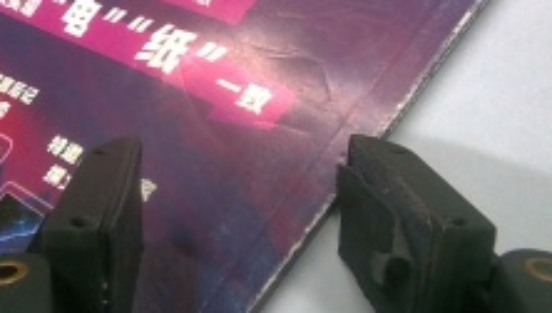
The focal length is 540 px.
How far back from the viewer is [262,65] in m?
0.120

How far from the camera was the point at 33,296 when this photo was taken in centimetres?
6.0

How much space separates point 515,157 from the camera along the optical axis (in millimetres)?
110

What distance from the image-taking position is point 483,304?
72 mm

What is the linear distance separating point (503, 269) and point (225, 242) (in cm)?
5.7

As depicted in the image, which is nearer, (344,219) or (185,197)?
(344,219)

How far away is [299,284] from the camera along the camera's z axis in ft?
0.366

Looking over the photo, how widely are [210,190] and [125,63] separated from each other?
41 millimetres

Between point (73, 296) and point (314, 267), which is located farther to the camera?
point (314, 267)

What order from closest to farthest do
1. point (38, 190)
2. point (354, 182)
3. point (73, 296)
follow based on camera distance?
point (73, 296) → point (354, 182) → point (38, 190)

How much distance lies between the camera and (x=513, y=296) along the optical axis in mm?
67

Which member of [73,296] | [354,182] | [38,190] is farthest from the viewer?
[38,190]

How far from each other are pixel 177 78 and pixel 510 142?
0.234 feet

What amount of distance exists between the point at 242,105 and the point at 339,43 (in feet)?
0.080

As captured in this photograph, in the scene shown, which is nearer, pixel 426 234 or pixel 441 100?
pixel 426 234

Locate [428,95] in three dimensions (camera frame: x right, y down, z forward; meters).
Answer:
(0.031, -0.013, 0.118)

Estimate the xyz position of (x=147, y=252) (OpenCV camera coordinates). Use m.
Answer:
(-0.026, 0.019, 0.106)

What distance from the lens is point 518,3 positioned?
120mm

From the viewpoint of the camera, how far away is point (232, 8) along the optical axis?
5.06 inches

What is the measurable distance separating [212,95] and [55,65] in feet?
0.152

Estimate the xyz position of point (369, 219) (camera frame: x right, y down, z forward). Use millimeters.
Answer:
(14, 10, 86)

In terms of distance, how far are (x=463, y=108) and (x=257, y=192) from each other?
0.045 metres

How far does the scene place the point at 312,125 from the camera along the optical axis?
0.100m
